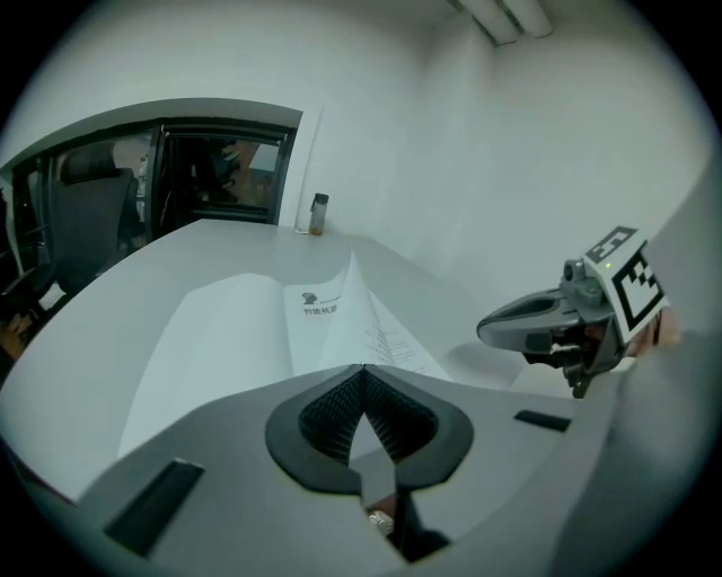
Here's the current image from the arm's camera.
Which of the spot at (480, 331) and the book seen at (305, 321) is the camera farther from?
The book seen at (305, 321) is further away.
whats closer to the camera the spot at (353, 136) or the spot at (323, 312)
Pretty sure it's the spot at (323, 312).
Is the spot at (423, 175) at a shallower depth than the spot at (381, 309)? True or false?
false
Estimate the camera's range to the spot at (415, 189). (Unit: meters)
Its depth is about 0.797 meters.
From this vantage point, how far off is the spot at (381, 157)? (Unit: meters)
About 0.867 meters.
